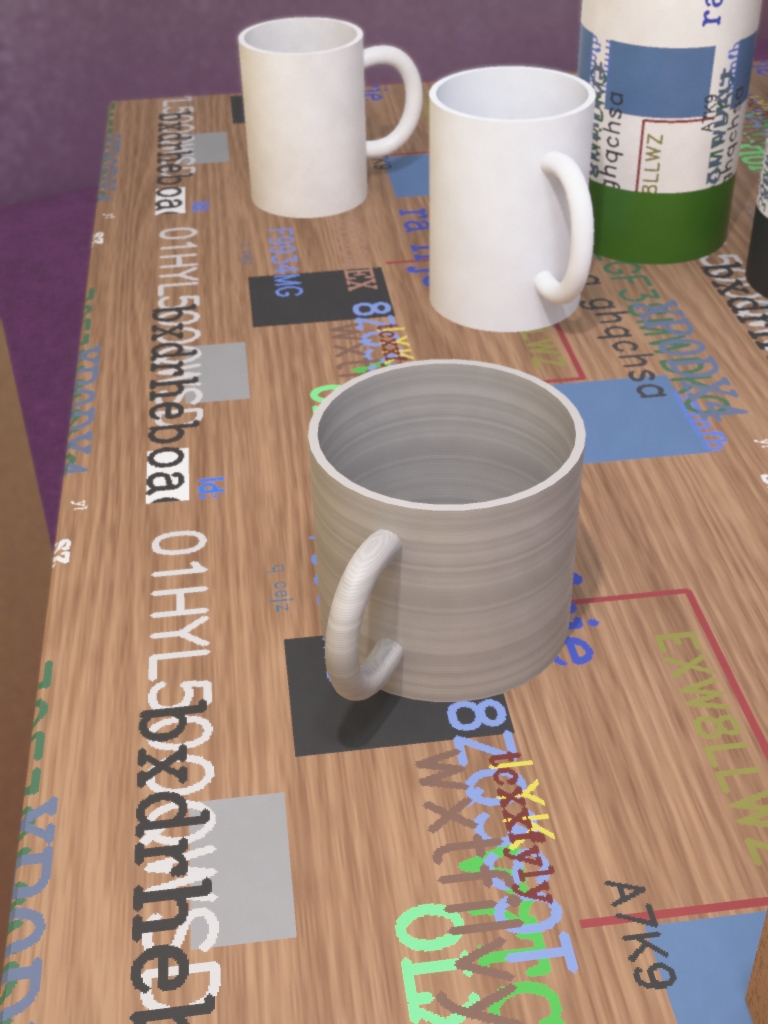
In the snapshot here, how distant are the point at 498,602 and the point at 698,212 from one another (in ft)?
1.142

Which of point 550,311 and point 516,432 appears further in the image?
point 550,311

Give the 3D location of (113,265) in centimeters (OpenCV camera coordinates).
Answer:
(-14.6, -13.3, 70.0)

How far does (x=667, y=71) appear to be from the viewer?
0.628m

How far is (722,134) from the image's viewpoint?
0.654m

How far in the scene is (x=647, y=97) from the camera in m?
0.637

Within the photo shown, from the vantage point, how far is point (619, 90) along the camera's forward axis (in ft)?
2.109

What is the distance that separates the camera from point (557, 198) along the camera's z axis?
1.959 ft

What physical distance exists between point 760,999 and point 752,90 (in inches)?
28.66

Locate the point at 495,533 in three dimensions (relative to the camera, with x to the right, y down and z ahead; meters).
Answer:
(0.034, 0.006, 0.391)

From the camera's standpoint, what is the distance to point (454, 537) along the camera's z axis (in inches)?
15.34

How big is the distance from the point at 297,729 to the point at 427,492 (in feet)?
0.360

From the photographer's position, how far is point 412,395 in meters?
0.459

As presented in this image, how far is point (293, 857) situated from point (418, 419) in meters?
0.164

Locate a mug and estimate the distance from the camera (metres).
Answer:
[510,196], 0.591 metres

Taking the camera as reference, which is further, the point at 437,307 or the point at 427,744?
the point at 437,307

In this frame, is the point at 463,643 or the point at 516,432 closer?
the point at 463,643

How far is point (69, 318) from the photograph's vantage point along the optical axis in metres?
2.604
